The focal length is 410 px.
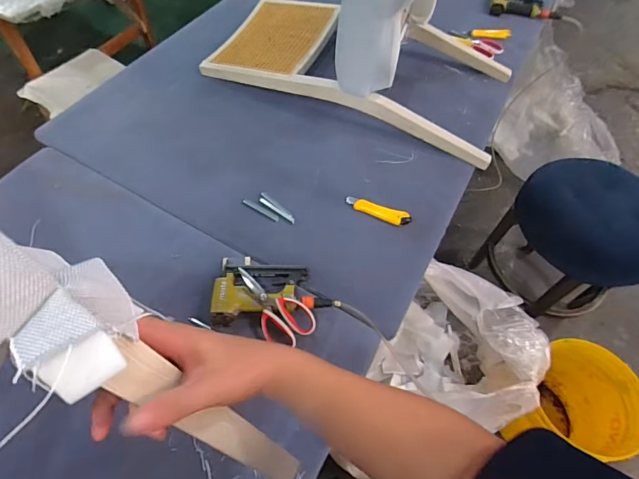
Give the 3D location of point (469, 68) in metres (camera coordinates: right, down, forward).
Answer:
(0.472, -0.541, 1.281)

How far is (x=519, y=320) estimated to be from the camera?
1.22 m

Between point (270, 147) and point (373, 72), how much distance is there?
319mm

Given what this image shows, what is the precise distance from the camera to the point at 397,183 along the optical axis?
101.6 cm

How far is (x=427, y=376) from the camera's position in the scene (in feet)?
4.43

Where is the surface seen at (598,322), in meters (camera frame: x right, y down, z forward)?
(1.066, 0.316, 1.620)

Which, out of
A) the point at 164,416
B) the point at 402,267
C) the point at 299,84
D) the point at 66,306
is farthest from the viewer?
the point at 299,84

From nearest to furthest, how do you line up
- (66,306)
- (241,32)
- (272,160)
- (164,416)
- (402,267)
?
(66,306) → (164,416) → (402,267) → (272,160) → (241,32)

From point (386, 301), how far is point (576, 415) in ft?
3.29

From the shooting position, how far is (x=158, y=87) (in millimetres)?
1195

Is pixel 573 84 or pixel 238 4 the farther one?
pixel 573 84

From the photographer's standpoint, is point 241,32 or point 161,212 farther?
point 241,32

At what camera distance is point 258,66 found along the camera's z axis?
1.21m

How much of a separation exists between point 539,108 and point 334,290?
180.1 centimetres

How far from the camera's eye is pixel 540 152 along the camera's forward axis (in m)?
2.21

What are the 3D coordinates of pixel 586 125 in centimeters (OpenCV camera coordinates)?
(129.8, -56.1, 201.6)

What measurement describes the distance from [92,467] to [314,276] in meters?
0.54

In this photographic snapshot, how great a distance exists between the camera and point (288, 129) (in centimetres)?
104.2

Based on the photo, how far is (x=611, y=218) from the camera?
1305 millimetres

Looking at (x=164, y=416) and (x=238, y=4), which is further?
(x=238, y=4)

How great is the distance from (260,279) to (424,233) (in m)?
0.40

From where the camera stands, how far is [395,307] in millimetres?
888

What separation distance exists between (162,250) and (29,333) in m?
0.70
